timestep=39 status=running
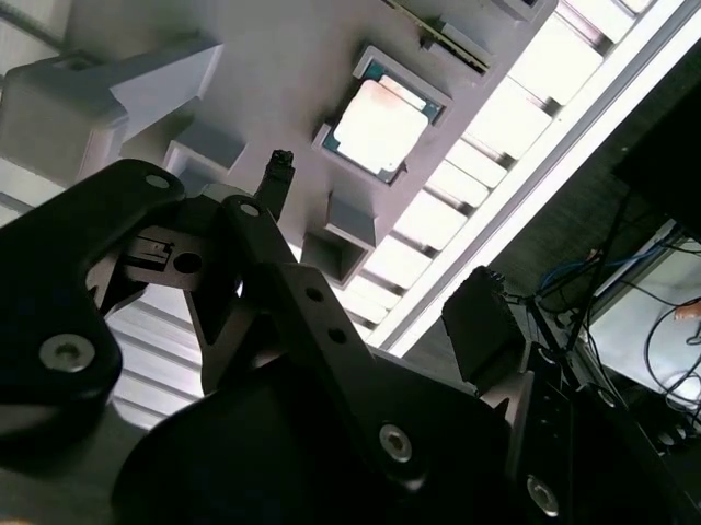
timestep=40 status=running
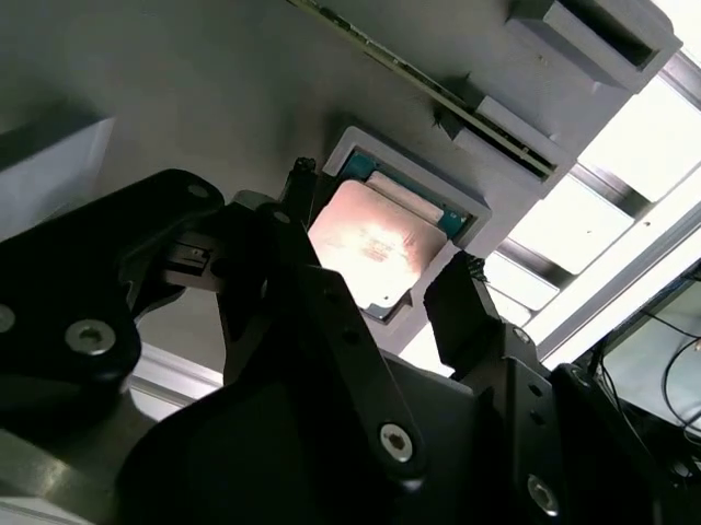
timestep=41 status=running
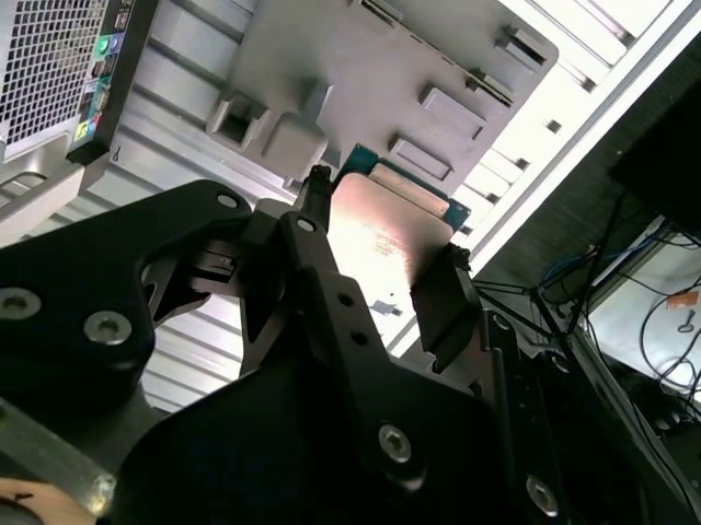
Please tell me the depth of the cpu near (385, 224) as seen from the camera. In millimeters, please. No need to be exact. Roughly 142 mm.
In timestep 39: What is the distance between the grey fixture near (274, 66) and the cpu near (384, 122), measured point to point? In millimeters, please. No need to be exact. Roughly 69 mm in a straight line.
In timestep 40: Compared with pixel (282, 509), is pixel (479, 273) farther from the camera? yes
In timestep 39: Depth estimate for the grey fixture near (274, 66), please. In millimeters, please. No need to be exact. Roughly 241 mm.
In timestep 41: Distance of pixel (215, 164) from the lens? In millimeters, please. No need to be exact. About 394 mm.
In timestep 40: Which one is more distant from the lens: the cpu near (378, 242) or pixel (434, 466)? Looks like the cpu near (378, 242).
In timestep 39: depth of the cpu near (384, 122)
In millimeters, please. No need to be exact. Close to 242 mm.
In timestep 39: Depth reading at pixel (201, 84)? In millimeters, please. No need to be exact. About 242 mm.
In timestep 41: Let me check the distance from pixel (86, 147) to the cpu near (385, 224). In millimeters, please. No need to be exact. About 321 mm, straight-line.
